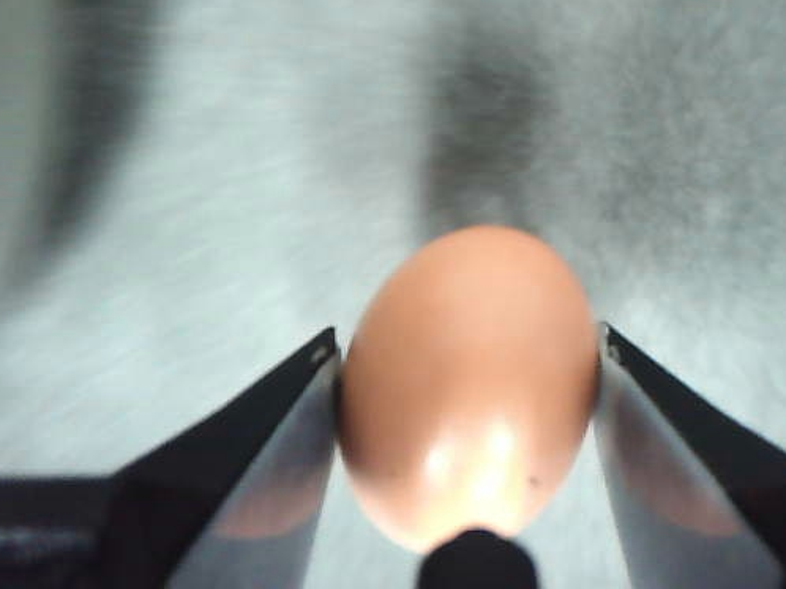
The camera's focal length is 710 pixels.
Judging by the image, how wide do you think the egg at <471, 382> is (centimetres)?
About 3.8 centimetres
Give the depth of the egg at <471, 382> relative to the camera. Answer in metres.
About 0.099 metres
